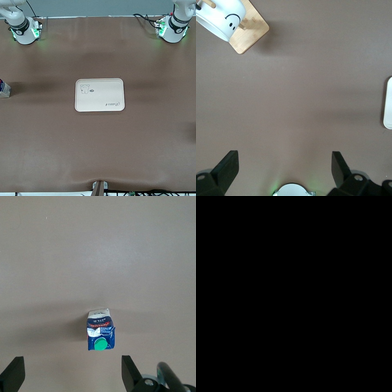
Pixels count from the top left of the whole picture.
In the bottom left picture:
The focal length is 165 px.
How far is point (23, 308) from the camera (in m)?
0.61
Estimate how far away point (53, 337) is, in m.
0.62
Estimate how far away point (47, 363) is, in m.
0.64
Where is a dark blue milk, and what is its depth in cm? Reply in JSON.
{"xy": [100, 336], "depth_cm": 41.1}
